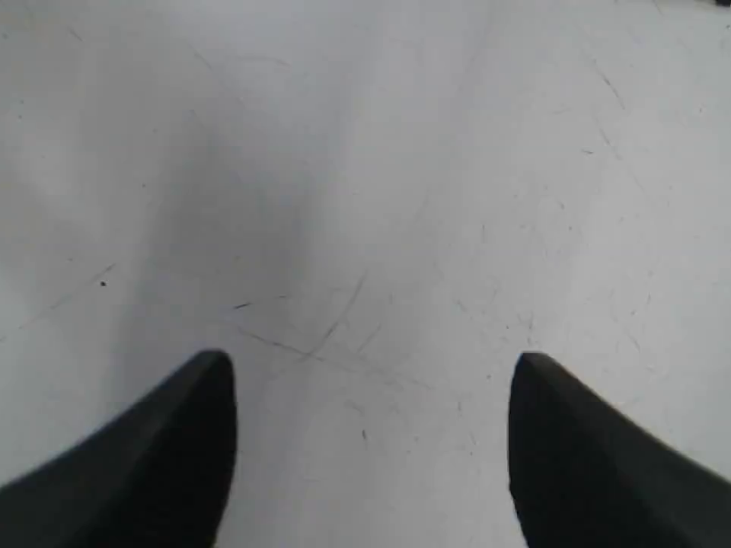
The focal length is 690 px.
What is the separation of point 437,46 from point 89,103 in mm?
128

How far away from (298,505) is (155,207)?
12.3cm

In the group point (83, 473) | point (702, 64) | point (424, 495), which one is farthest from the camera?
point (424, 495)

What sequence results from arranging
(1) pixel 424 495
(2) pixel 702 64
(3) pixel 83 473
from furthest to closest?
(1) pixel 424 495 > (2) pixel 702 64 > (3) pixel 83 473

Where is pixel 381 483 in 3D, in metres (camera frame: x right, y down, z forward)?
(0.006, 0.076, 0.258)

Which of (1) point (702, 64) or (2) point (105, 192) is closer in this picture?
(1) point (702, 64)

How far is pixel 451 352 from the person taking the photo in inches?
9.65

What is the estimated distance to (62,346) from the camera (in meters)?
0.27

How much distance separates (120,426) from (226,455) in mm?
28

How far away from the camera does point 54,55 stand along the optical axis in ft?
0.82

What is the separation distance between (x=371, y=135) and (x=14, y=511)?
7.33 inches

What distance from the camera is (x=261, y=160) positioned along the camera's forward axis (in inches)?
9.63

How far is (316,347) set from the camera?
253mm

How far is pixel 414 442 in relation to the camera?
25.3 cm

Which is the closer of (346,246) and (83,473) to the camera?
(83,473)

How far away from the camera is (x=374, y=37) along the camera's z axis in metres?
0.23

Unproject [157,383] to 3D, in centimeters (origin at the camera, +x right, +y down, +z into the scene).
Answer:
(-7.9, 4.1, 26.6)

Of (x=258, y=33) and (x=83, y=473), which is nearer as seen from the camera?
(x=83, y=473)

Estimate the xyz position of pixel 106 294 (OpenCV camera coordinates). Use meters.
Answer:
(-0.098, 0.007, 0.264)

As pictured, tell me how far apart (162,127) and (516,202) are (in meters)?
0.13

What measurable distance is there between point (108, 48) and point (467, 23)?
5.04 inches

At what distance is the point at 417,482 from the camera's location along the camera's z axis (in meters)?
0.26

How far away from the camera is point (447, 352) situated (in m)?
0.24
